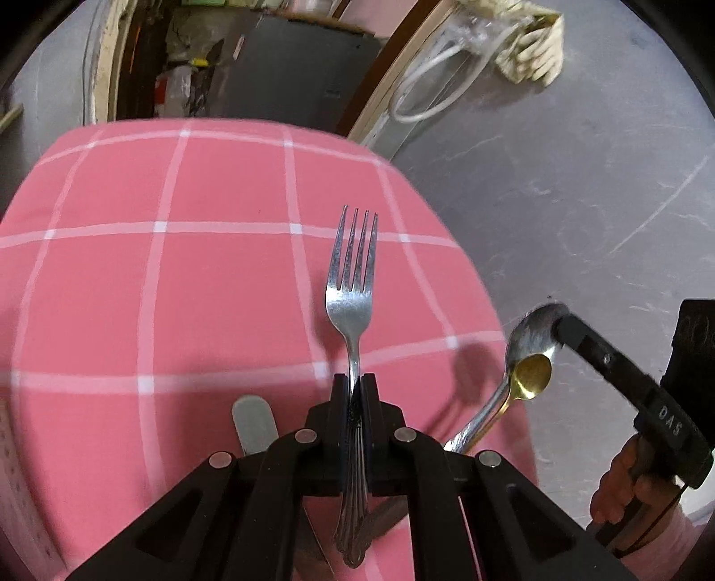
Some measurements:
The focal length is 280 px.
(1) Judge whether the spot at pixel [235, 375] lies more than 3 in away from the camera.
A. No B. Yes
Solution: B
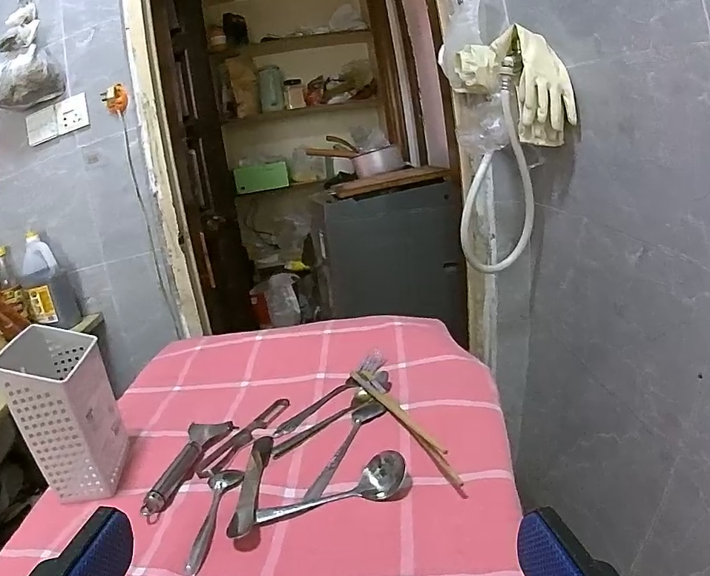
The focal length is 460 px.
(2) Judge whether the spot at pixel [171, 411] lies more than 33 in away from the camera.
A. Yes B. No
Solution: B
